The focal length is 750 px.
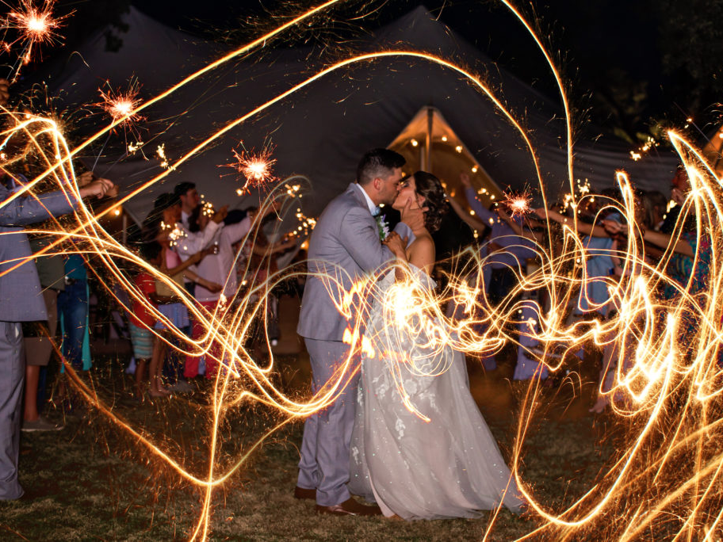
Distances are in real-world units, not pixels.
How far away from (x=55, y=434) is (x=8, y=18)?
3130 millimetres

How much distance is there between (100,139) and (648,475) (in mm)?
6909

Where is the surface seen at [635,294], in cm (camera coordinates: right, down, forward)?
(246, 21, 674)

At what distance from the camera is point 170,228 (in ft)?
24.6

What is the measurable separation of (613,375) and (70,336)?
4.97 m

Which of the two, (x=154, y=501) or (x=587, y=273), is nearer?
(x=154, y=501)

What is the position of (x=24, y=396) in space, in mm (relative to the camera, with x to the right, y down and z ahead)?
(-2808, 1046, 6327)

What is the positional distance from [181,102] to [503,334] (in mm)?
5292

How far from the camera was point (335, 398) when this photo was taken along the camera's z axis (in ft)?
14.1

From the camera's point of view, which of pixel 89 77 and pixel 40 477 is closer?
pixel 40 477

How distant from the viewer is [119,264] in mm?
7281

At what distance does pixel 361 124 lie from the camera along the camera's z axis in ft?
35.4

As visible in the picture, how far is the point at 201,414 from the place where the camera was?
6764 mm

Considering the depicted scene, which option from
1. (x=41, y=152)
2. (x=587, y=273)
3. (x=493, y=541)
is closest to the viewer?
(x=493, y=541)

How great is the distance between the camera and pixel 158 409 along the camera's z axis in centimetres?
679

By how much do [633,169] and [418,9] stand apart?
3.65 metres

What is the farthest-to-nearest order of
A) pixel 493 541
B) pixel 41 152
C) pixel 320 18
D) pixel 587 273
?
pixel 587 273 → pixel 320 18 → pixel 41 152 → pixel 493 541

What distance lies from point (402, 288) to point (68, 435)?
3.13 m

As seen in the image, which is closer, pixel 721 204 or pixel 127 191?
pixel 721 204

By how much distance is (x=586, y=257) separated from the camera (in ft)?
23.9

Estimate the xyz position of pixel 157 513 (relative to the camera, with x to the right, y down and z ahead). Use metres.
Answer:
(-1.16, 1.37, 4.29)

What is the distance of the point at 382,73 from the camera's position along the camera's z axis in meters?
10.4

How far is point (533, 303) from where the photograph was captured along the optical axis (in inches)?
341
